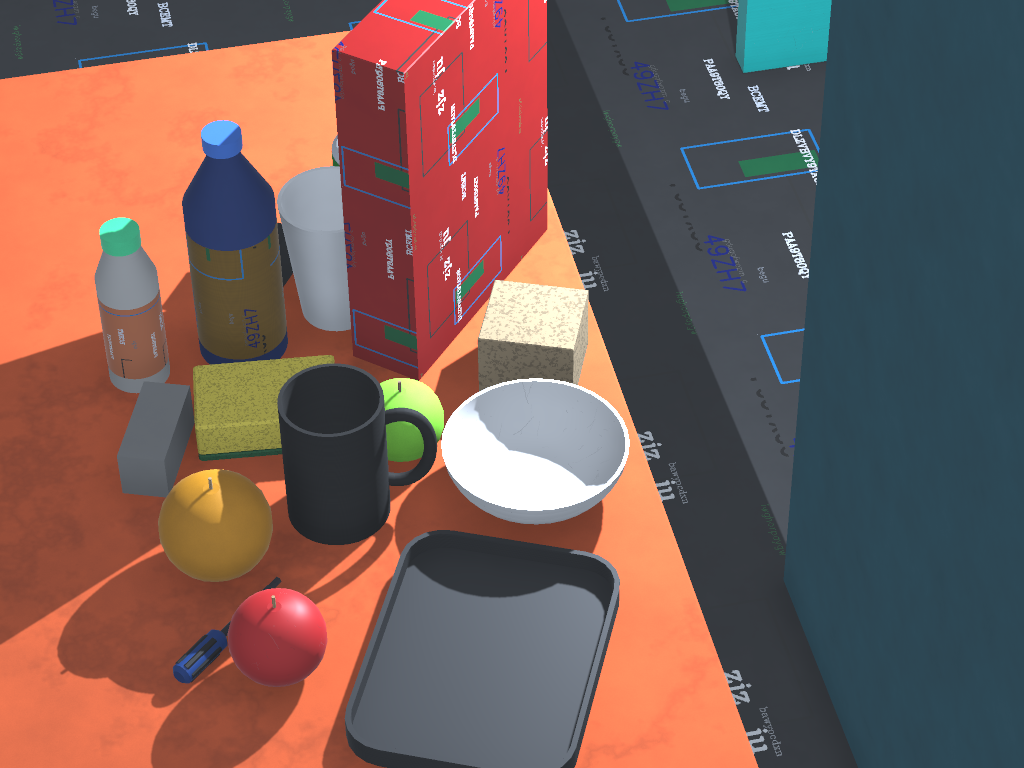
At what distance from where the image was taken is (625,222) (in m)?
3.595

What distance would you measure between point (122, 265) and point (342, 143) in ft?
0.636

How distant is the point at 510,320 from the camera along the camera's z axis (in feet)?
6.844

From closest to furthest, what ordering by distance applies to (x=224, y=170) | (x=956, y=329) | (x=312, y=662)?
(x=312, y=662) < (x=224, y=170) < (x=956, y=329)

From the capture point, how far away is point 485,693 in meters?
1.889

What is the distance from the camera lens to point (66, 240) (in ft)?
7.391

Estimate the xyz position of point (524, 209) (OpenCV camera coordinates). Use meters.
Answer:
(0.010, -0.141, 2.197)

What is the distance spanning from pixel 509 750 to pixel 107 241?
496 mm

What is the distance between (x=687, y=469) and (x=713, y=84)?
2.503 feet

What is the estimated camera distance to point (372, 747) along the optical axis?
1.836m

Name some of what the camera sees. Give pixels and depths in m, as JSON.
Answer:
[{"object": "bottle", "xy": [234, 254], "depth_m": 2.049}, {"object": "block", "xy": [156, 439], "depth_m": 2.024}]

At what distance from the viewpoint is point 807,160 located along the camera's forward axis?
145.11 inches

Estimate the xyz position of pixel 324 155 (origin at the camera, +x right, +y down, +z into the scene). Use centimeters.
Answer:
(-16.1, -19.6, 233.1)

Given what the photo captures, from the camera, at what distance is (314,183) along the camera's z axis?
2.144 meters

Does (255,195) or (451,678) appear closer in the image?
(451,678)

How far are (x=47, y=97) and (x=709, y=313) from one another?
4.152ft

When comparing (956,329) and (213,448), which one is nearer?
(213,448)

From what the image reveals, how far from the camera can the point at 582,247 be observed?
11.678 feet
